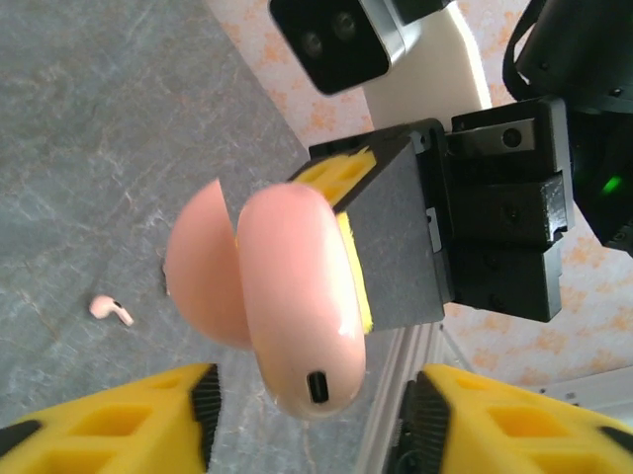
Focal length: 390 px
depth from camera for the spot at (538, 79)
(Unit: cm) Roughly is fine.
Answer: 16 centimeters
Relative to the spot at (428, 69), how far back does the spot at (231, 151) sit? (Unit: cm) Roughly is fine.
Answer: 36 centimeters
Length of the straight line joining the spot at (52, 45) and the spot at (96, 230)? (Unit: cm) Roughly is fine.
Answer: 19 centimeters
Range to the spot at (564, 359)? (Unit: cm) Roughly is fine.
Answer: 70 centimeters
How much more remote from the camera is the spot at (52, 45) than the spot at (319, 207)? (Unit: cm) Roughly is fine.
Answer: 28 centimeters
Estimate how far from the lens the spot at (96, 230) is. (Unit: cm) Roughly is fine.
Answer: 31 centimeters
